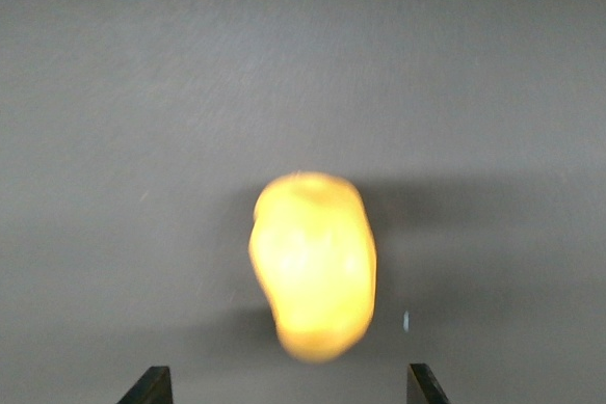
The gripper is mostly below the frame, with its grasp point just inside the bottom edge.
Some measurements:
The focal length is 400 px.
Question: gripper cam: up or down to line up with the potato?
Answer: Looks like up.

Question: Quick one: lateral offset from the jaws to the potato?
Answer: It's 0.9 centimeters to the right.

Question: Give the depth of the potato relative to the camera.
Answer: Depth: 18.9 centimeters.

